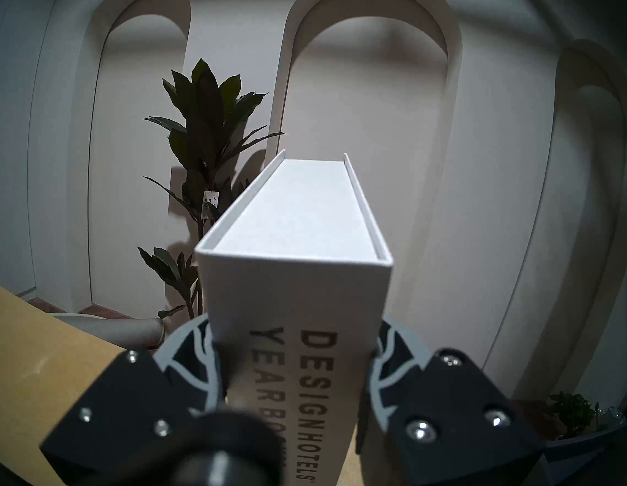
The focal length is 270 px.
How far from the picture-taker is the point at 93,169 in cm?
153.0

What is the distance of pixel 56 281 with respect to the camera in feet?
5.08

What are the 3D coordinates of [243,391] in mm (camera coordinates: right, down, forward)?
(-26, 56, 97)

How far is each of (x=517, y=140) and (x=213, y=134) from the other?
130.4 cm

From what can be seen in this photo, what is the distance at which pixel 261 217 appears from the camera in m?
0.10

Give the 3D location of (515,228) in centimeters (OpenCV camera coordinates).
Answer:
(93.4, -6.1, 116.6)

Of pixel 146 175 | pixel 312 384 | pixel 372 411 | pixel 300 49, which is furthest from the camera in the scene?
pixel 146 175

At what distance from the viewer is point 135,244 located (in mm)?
1613

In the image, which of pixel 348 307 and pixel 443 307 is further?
pixel 443 307

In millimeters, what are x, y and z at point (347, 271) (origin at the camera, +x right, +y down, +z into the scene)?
(9, 8, 74)

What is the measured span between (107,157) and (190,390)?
2.01m

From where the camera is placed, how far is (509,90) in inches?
40.71

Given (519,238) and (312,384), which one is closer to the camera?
(312,384)

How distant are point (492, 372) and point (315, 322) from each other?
1.99 meters

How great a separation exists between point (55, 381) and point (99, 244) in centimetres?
164.2

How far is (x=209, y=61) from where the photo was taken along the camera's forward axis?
1.14 meters

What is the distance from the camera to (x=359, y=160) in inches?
53.53

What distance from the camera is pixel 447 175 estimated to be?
115.1cm

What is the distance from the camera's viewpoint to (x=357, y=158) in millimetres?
1358

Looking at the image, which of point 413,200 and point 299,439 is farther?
point 413,200

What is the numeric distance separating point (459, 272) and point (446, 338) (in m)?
0.35

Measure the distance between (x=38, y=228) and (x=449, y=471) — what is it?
240.0 cm

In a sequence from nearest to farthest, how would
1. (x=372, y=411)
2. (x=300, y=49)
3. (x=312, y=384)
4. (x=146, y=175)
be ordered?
(x=372, y=411), (x=312, y=384), (x=300, y=49), (x=146, y=175)
